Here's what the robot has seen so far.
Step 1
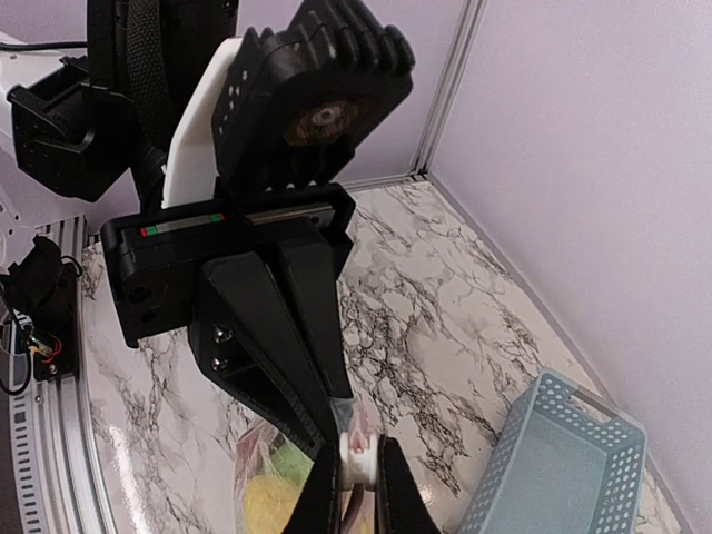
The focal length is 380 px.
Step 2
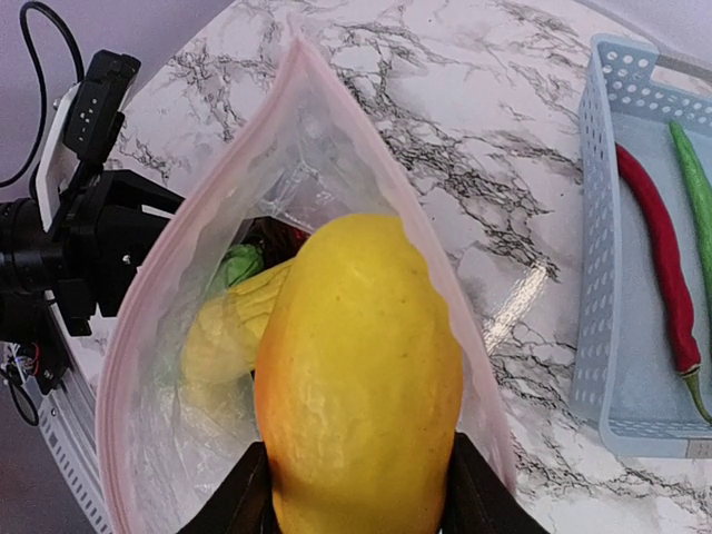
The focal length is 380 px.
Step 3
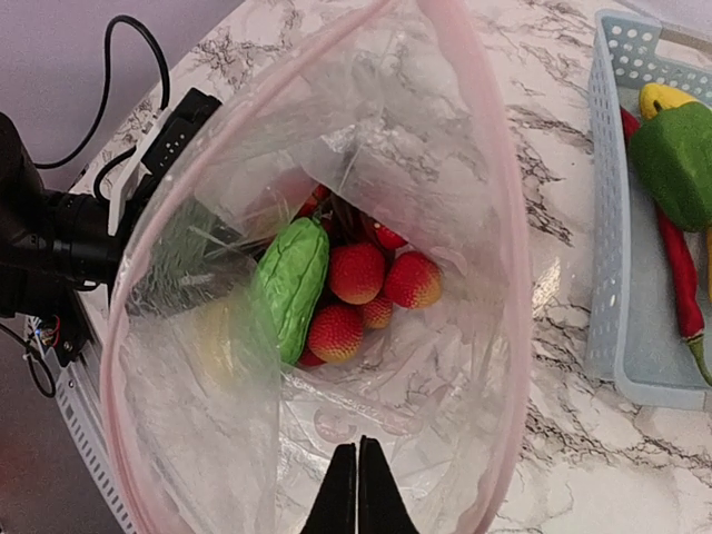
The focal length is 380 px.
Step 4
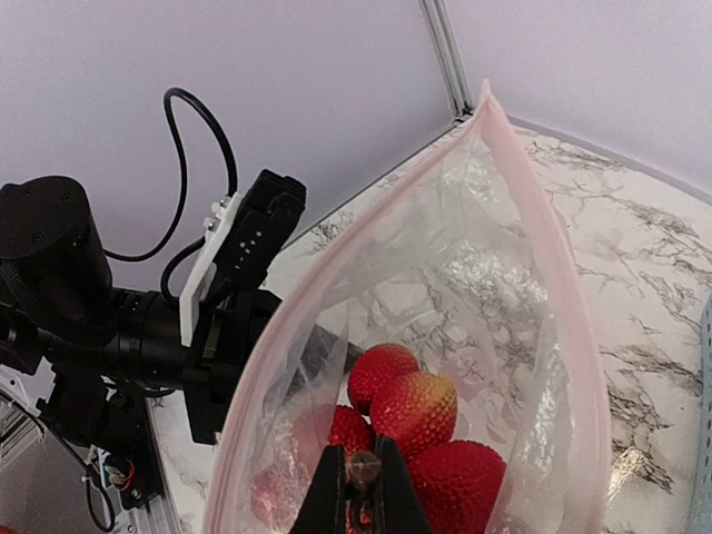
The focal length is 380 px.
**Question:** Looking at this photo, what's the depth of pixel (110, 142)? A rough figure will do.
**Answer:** 44 cm

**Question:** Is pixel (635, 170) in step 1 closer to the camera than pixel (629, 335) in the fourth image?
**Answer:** No

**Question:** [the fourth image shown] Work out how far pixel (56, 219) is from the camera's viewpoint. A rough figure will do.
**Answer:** 14 cm

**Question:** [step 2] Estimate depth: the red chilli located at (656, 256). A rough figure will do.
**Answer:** 23 cm

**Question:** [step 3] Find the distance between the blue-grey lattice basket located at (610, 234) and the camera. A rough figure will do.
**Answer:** 21 cm

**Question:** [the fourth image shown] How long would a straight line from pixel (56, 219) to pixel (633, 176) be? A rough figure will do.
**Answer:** 58 cm

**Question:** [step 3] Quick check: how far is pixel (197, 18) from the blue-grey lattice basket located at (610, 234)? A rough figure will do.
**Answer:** 65 cm

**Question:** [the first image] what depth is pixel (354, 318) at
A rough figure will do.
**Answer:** 55 cm

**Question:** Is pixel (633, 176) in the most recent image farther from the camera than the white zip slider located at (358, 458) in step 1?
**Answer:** Yes

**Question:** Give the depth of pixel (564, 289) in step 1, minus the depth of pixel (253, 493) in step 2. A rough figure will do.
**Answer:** 54 cm

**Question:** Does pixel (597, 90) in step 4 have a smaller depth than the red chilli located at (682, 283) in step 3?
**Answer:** No

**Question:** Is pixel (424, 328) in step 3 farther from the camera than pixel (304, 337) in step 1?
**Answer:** Yes

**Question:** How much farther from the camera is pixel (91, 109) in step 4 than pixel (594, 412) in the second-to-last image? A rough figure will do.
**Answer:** 18 cm

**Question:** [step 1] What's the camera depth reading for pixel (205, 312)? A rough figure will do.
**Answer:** 12 cm

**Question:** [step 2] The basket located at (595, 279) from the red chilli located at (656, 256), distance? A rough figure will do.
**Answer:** 8 cm

